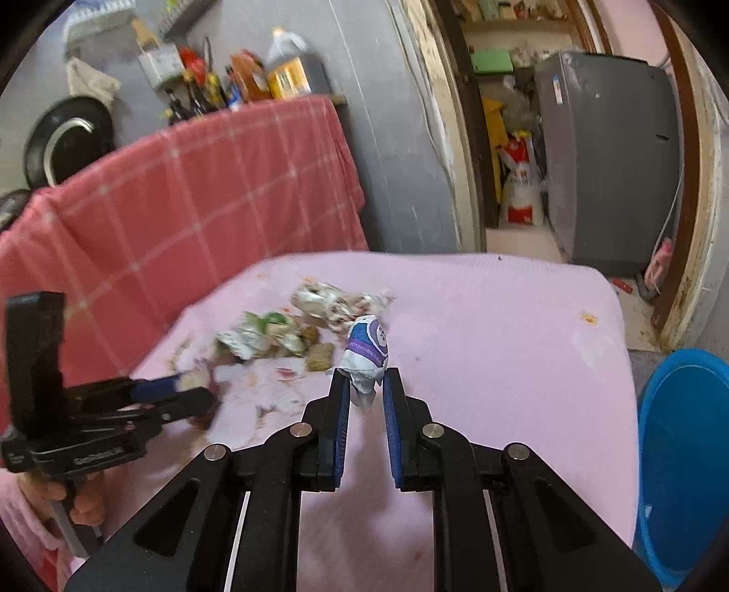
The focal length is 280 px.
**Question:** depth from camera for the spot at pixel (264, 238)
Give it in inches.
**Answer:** around 16.9 in

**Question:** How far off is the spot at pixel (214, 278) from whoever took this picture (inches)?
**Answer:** around 14.4 in

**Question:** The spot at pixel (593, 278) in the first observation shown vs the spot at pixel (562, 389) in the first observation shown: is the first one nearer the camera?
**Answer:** no

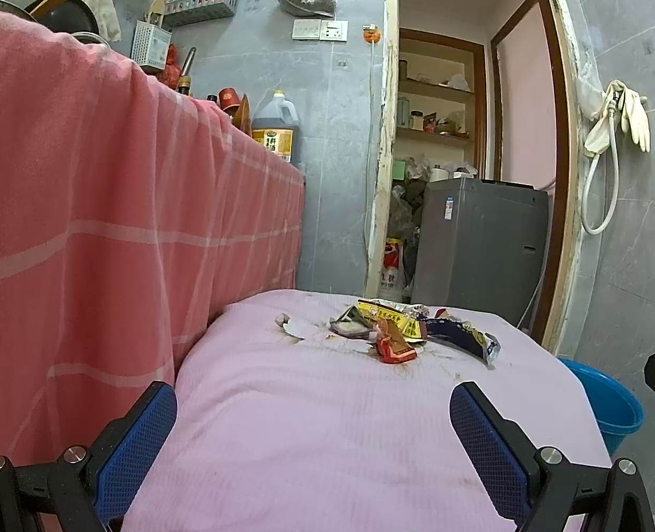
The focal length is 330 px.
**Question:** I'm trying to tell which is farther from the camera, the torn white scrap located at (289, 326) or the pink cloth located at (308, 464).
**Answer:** the torn white scrap

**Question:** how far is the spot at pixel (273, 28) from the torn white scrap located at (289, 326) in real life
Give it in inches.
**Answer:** around 38.1 in

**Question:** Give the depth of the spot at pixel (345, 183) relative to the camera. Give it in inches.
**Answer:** around 36.1 in

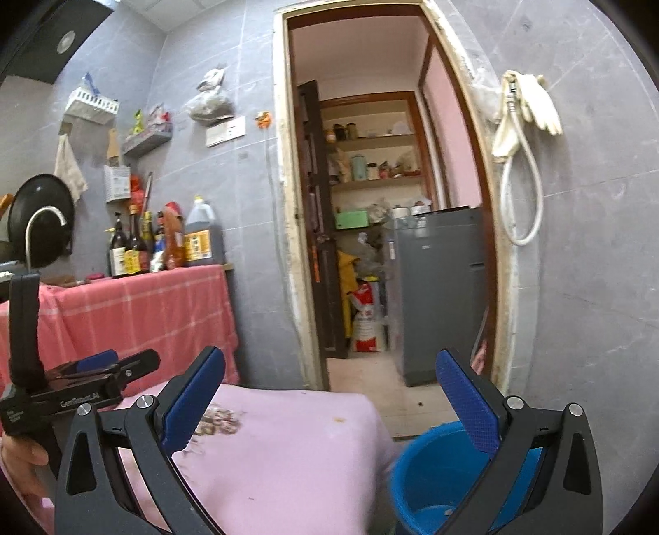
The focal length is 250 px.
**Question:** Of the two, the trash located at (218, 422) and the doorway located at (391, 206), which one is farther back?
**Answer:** the doorway

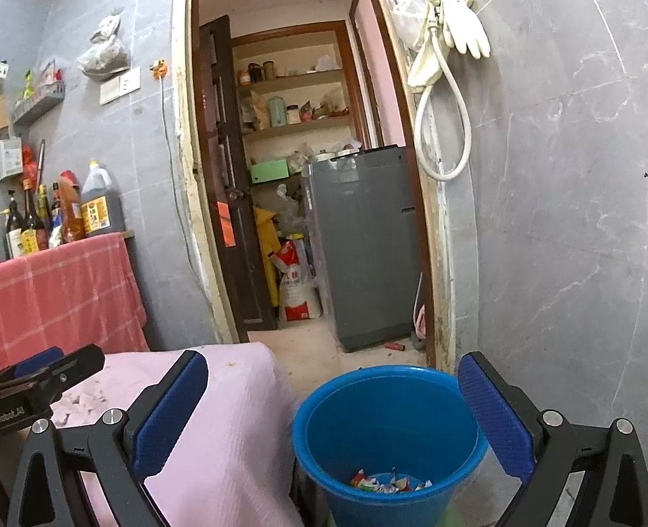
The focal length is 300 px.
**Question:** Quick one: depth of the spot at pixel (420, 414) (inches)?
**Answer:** around 17.9 in

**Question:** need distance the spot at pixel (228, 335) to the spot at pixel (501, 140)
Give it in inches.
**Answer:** around 37.7 in

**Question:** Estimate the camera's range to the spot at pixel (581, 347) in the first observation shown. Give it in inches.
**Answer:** around 5.2 in

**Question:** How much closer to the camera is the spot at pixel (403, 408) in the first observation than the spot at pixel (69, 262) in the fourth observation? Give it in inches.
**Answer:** 16.1 in

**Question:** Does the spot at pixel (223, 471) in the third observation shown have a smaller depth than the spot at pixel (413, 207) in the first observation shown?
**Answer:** yes

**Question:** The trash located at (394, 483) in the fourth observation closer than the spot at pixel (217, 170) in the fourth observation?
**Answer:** yes

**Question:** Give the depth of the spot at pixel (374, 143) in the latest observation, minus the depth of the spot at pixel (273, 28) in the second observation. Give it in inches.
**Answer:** 41.7 in

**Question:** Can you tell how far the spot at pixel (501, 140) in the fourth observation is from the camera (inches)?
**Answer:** around 24.0 in

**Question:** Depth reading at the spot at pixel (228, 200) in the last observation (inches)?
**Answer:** around 61.9 in

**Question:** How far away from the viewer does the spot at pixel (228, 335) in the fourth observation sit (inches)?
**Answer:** around 35.5 in

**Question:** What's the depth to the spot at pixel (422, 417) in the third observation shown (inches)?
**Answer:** around 35.7 in

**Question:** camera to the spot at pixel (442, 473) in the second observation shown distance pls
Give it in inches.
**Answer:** around 6.6 in

